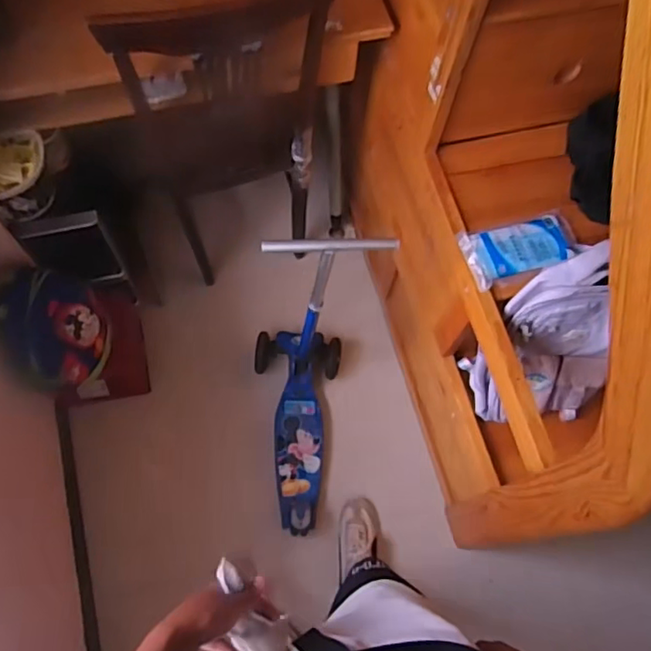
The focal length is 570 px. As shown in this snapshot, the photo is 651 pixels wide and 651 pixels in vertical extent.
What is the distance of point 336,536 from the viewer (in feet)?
4.683

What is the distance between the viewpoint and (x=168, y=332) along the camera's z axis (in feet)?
5.591

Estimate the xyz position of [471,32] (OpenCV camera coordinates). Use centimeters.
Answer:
(22.6, -45.0, 96.4)

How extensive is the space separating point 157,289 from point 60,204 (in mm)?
356

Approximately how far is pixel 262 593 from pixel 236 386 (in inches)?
37.89

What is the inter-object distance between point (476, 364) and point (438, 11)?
64.9 cm

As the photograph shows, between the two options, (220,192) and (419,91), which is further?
(220,192)

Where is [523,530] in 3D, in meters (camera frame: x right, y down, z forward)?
(0.382, 0.404, 1.089)

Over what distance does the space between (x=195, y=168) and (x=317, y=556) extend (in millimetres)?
1065

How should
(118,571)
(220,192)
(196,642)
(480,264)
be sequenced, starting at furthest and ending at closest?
1. (220,192)
2. (118,571)
3. (480,264)
4. (196,642)

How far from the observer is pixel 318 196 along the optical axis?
1.743 metres

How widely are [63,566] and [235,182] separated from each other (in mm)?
1071

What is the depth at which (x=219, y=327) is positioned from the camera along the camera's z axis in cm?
171.0

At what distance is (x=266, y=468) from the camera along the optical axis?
1.489 meters

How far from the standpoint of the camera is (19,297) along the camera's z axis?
121.4 centimetres

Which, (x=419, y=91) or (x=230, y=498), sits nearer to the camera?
(x=419, y=91)

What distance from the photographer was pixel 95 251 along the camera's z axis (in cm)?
139.4

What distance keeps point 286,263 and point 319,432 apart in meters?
0.511

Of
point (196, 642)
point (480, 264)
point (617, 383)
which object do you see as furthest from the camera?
point (480, 264)

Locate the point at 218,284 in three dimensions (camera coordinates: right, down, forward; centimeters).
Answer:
(-31.8, -10.6, 170.3)

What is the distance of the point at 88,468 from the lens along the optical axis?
1.494 meters

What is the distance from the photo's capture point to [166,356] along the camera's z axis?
1711mm

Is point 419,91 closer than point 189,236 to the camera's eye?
Yes
